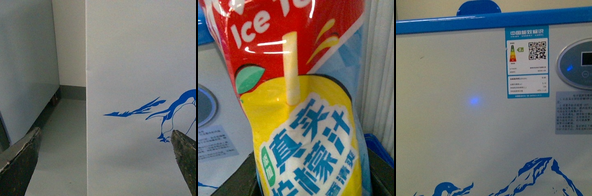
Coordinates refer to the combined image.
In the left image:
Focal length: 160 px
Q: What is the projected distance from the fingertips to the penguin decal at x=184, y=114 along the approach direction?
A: Around 170 mm to go.
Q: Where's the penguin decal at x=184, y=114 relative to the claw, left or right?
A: Right, as far as I can tell.
